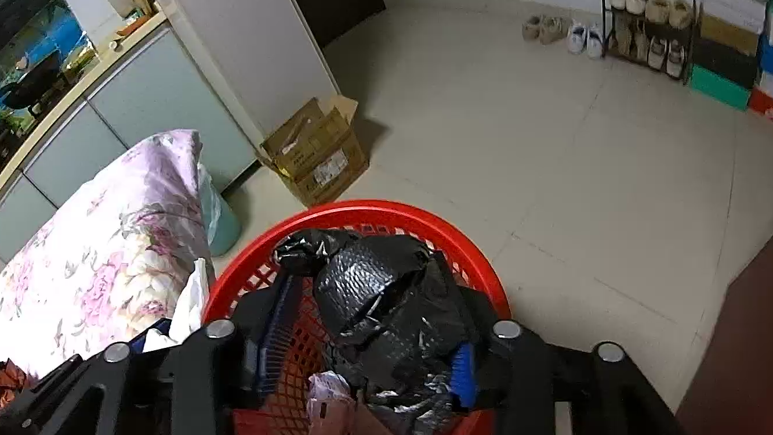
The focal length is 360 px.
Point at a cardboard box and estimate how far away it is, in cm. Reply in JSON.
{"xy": [314, 151], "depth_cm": 108.6}
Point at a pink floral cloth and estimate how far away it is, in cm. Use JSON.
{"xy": [105, 269], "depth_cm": 27.5}
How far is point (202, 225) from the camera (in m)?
0.384
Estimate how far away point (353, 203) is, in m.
0.246
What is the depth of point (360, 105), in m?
1.534
